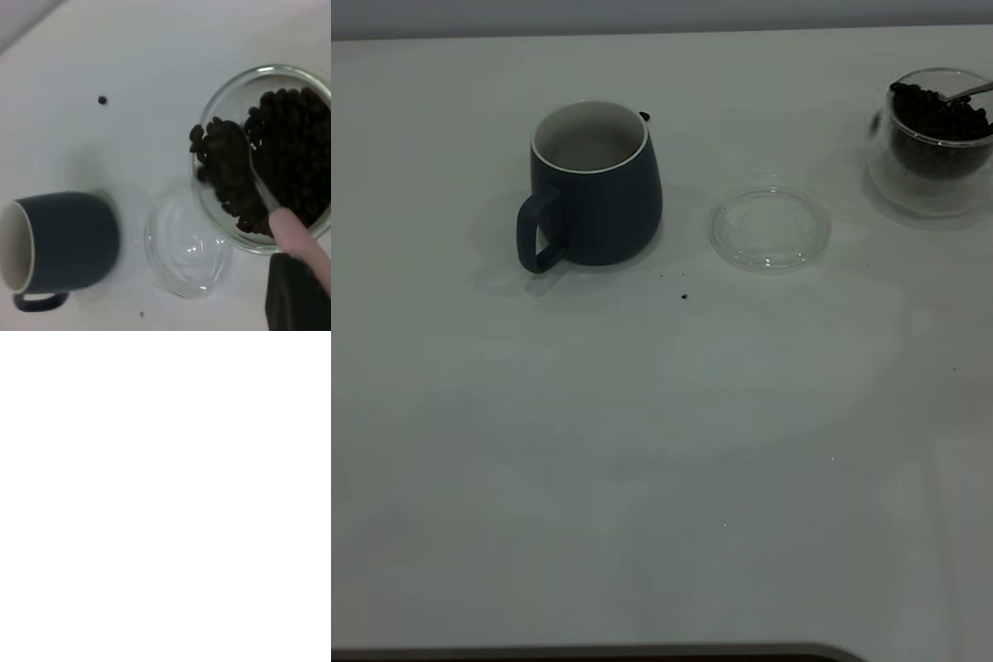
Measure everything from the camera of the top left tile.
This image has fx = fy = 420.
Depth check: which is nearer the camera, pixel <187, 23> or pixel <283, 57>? Pixel <283, 57>.
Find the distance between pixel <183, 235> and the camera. 33.4 cm.
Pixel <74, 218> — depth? 36.2 cm.
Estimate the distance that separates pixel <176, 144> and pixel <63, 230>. 11.9 cm.
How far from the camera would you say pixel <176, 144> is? 34.3 cm.
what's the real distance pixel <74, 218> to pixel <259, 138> 20.3 cm.
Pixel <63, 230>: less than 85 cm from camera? Yes.
